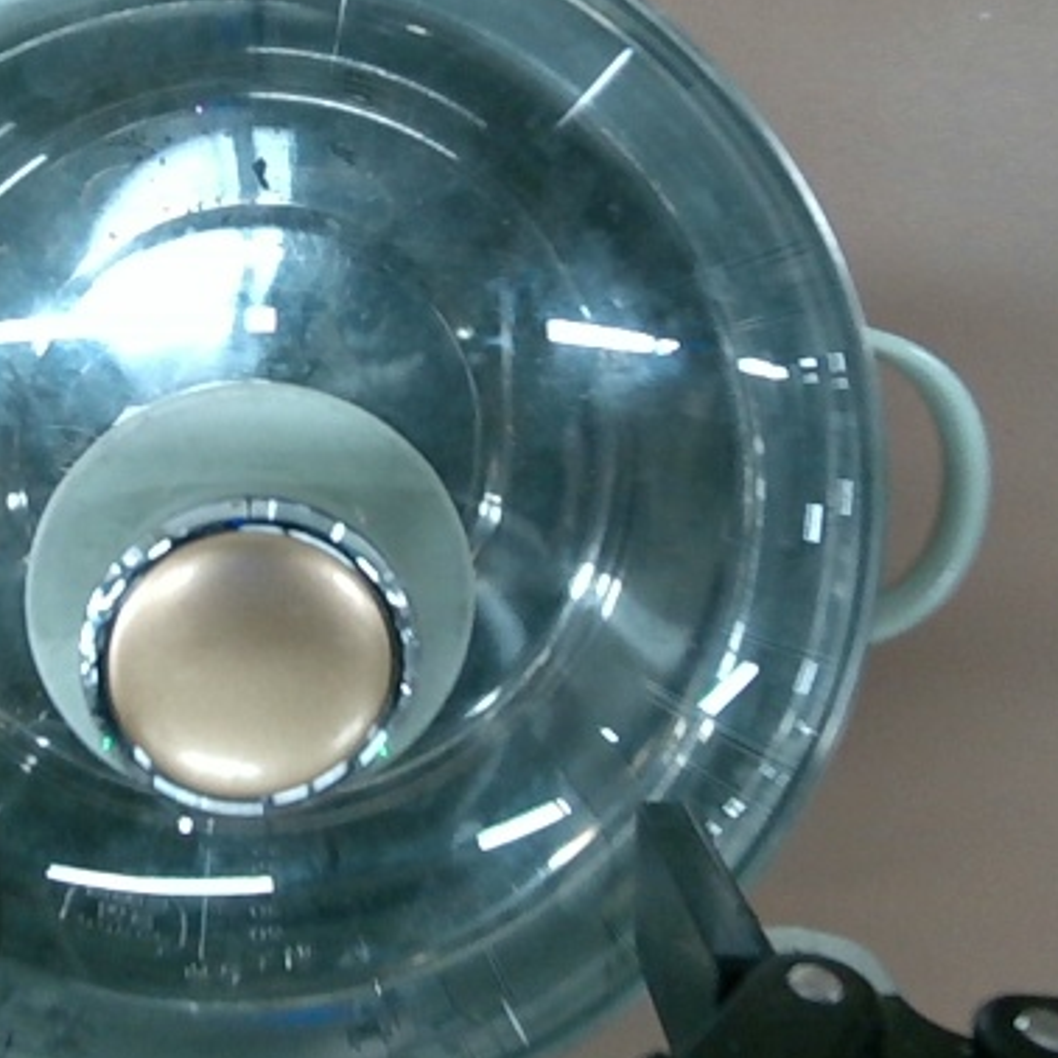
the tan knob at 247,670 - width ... 0.037 meters.
